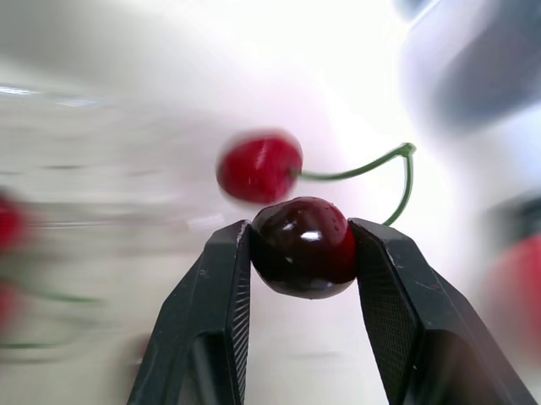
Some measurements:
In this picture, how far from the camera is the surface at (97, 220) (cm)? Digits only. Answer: 17.9
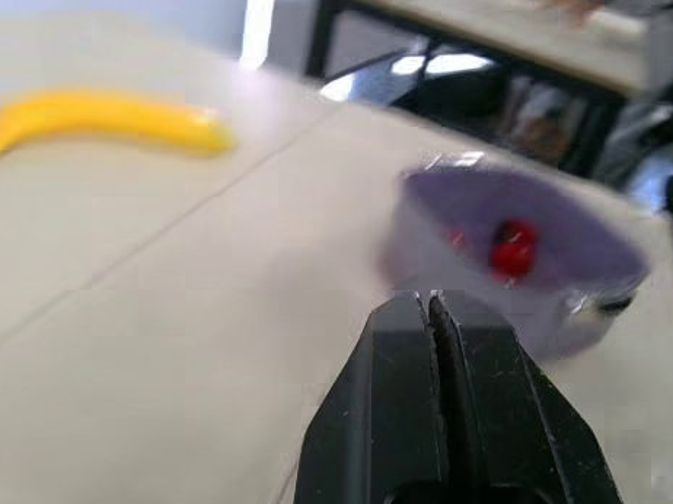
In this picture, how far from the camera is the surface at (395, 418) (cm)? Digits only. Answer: 6.1
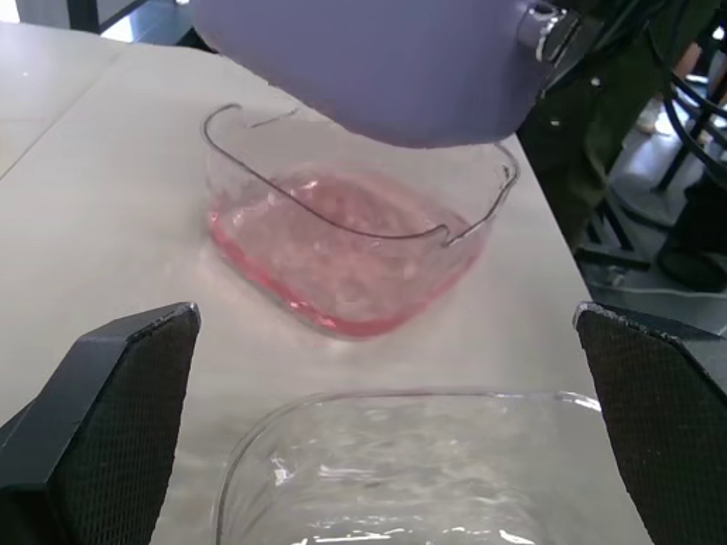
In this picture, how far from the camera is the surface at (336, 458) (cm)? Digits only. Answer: 23.3
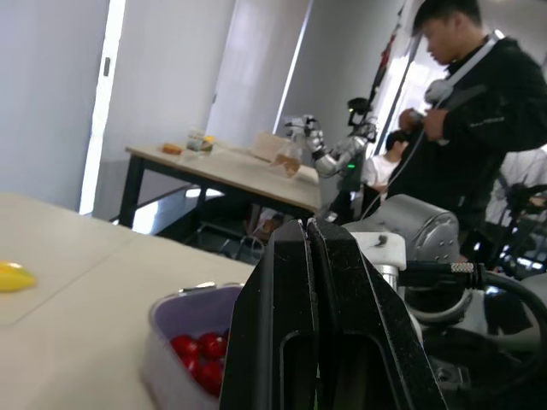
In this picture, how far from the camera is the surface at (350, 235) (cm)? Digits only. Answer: 7.8
